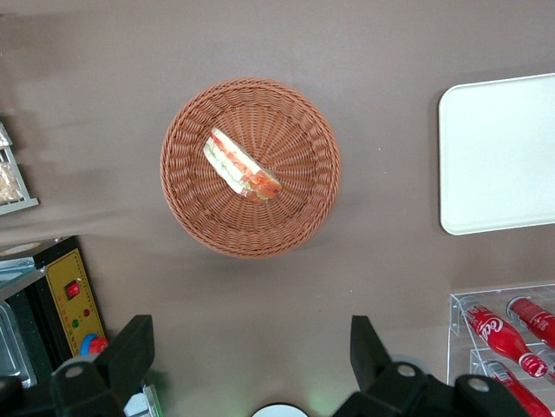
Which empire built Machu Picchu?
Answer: The Inca Empire
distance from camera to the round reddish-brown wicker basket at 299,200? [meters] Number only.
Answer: 0.60
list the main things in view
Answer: Wicker basket, wrapped sandwich, pale tray, red bottles, clear container, black and yellow appliance, gripper fingers
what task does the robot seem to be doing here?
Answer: Probably picking or placing food items
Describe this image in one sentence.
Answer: A robot's wrist camera looks down at a grey surface with a wrapped sandwich in a round wicker basket, a pale rectangular tray, red bottles in a clear container and a black and yellow appliance.
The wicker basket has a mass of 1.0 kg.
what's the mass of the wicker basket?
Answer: 1.0 kg
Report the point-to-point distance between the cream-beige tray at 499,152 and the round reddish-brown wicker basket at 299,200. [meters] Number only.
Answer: 0.37
